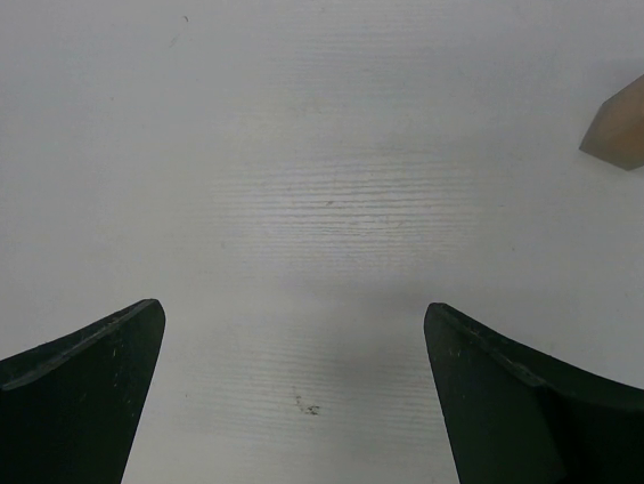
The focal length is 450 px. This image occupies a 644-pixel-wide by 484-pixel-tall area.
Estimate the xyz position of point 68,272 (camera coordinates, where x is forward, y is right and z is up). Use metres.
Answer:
(0.301, -0.175, -0.021)

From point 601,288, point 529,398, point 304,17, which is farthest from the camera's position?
point 304,17

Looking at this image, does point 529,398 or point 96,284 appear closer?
point 529,398

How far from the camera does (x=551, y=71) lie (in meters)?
0.267

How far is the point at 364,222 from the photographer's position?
0.907 ft

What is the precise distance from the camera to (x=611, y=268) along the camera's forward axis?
257 millimetres

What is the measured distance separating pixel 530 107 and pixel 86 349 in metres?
0.265

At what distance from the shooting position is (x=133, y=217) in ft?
0.971

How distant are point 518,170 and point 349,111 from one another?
107 millimetres

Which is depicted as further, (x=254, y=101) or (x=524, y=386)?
(x=254, y=101)

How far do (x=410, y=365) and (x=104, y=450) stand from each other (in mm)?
198

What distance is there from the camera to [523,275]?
0.263m

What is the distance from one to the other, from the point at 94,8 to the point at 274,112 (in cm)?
15.1

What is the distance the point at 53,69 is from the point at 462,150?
0.929 ft

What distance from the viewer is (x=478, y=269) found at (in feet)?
0.875

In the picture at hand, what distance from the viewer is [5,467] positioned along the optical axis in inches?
2.79

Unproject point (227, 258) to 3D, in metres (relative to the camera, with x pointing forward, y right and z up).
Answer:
(0.286, -0.061, -0.011)

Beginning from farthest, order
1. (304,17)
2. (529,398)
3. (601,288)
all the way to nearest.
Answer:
(304,17)
(601,288)
(529,398)

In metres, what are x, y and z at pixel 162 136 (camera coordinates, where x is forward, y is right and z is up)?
(0.295, -0.106, 0.070)

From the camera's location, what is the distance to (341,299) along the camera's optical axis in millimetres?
276

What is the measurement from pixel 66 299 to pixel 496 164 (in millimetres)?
295

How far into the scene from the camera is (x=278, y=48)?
0.945 feet

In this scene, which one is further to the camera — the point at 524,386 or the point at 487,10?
the point at 487,10
